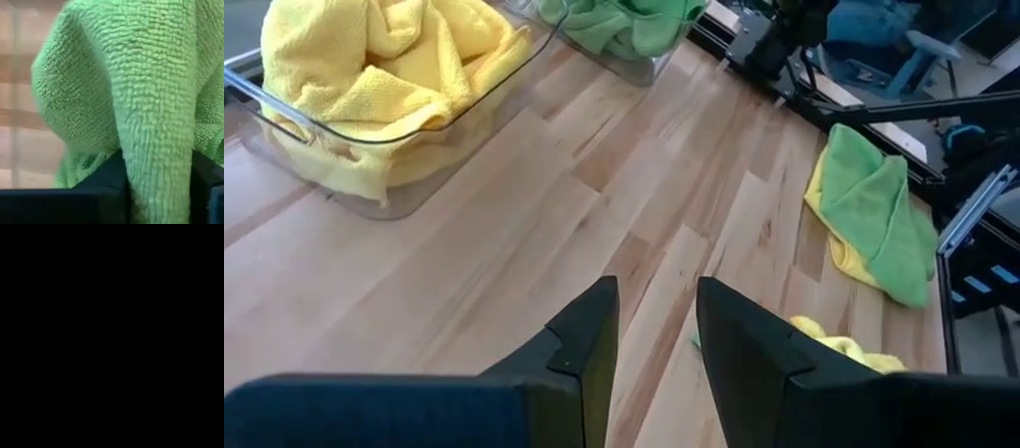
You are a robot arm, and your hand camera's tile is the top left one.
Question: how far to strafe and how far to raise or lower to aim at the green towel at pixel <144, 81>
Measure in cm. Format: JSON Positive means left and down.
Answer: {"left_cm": 0.8, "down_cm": -4.3}

